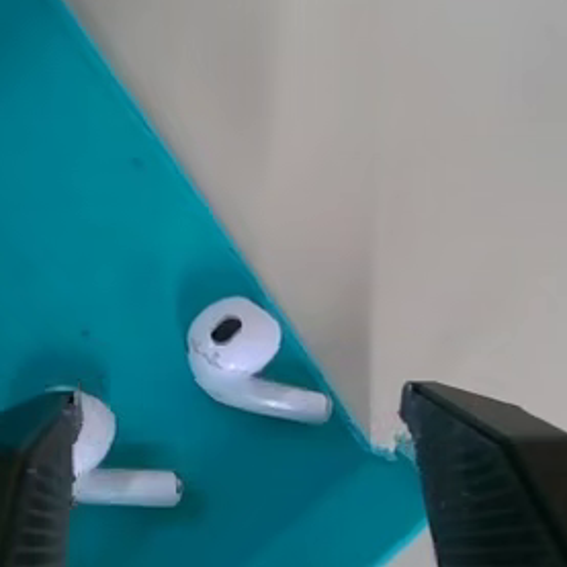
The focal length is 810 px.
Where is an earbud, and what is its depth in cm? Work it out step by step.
Pixel: (234, 340)
Opposite edges: (207, 307), (283, 419)
Span in pixels = √((283 − 207)² + (419 − 307)²) = 135 px
Actual span ≈ 2.6 cm
Distance from the camera = focal length × actual span / span in pixels = 810 × 2.6 / 135 = 15.6 cm
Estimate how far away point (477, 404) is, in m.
0.091
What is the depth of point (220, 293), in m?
0.161
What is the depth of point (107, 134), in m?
0.158
